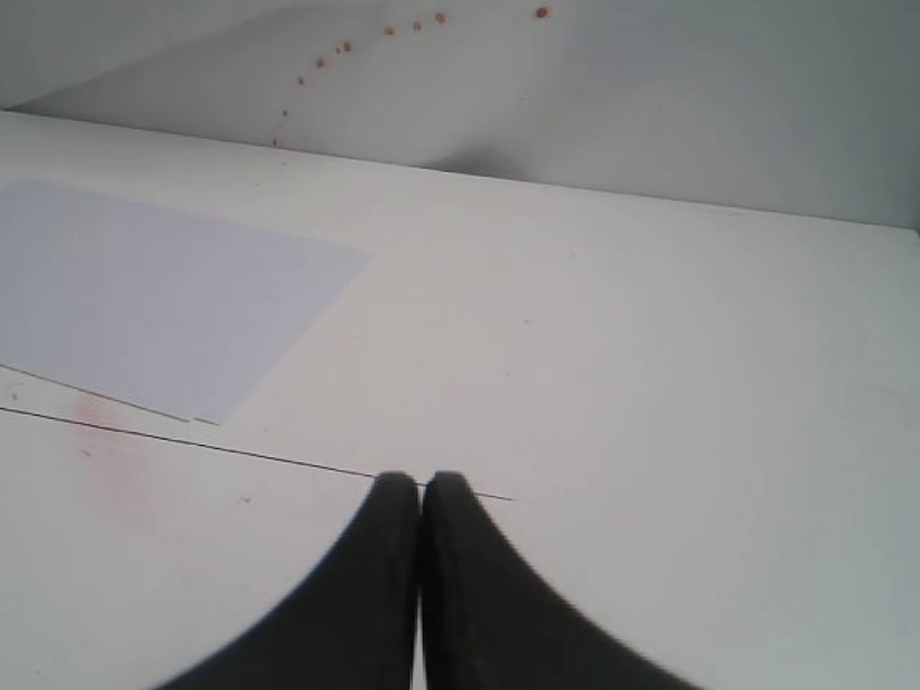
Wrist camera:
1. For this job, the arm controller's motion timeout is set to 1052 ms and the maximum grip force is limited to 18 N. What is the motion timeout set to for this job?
1052 ms
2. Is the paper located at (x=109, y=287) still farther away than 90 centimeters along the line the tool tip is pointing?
No
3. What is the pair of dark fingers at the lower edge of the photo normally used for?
Gripping and holding objects
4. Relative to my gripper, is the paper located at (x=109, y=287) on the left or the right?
Left
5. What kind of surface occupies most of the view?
A flat white surface
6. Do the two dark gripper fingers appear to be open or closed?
Closed or nearly closed
